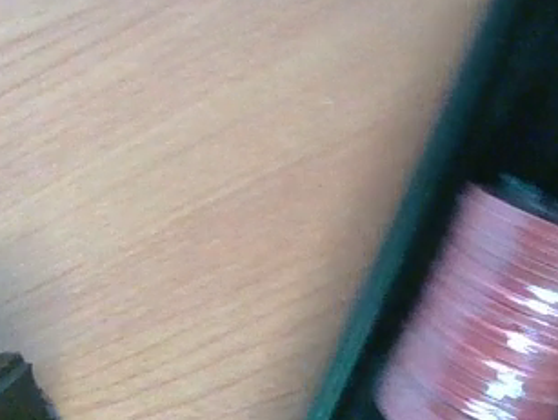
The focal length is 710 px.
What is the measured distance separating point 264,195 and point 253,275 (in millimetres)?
25

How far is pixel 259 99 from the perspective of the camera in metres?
0.210

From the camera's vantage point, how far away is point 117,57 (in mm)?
229

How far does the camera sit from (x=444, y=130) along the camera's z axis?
160 mm

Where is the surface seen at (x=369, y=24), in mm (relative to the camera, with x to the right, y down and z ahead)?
(25, -51, 192)

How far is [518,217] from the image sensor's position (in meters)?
0.145

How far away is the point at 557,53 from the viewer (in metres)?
0.162

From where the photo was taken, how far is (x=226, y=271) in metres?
0.222

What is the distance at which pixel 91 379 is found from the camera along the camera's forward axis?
25.1cm

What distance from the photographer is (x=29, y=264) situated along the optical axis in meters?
0.257

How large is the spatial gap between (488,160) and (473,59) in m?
0.027

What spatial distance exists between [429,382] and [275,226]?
0.074m

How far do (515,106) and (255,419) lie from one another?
0.406ft

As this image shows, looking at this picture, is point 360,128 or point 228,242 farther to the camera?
point 228,242

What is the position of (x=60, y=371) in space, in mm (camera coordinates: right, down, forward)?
(-76, 56, 257)

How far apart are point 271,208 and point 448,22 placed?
2.90 inches

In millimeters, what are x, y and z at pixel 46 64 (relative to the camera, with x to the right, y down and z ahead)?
(-79, -50, 242)

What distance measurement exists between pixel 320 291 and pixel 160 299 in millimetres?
56

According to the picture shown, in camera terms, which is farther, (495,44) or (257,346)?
(257,346)

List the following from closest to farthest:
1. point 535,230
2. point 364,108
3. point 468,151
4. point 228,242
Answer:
1. point 535,230
2. point 468,151
3. point 364,108
4. point 228,242

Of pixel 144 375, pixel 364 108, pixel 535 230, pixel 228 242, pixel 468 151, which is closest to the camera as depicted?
pixel 535 230

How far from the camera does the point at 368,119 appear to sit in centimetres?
19.6

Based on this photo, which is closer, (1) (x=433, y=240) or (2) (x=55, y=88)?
(1) (x=433, y=240)
